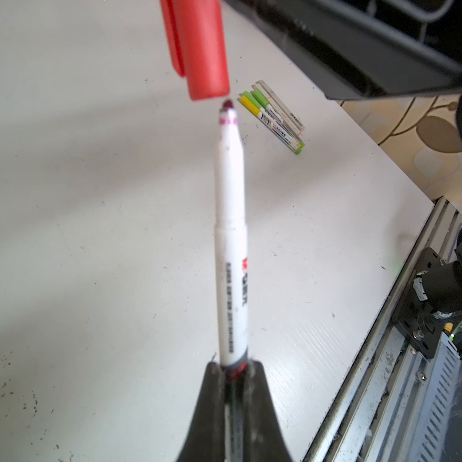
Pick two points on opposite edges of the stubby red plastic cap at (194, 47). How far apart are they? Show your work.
True size ≈ 1.4 cm
Edge pixels: (170, 51), (225, 44)
Size in the image = √((225 - 170)² + (51 - 44)²) = 55 px
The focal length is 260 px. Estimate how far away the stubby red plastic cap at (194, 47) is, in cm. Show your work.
Distance from the camera = focal length × true size / size in the image = 260 × 1.4 / 55 = 6.6 cm
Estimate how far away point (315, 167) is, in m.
0.468
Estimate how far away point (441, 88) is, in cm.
7.4
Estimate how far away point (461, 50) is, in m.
0.067
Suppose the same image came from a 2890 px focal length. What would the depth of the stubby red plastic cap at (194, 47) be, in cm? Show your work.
Distance from the camera = focal length × true size / size in the image = 2890 × 1.4 / 55 = 73.6 cm
